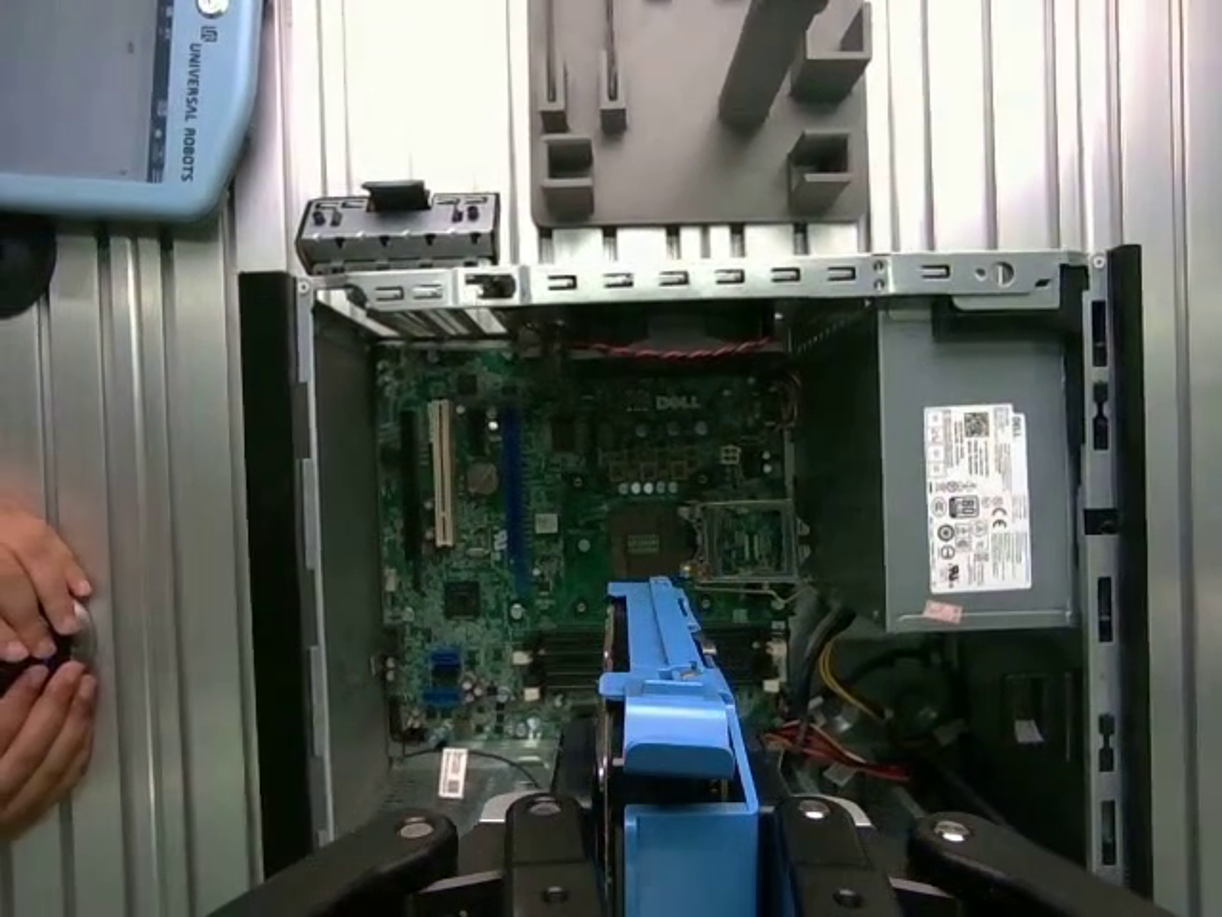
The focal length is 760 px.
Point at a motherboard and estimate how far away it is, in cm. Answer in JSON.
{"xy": [541, 478], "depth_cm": 45.2}
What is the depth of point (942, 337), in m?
0.312
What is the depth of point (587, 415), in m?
0.451
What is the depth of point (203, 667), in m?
0.474
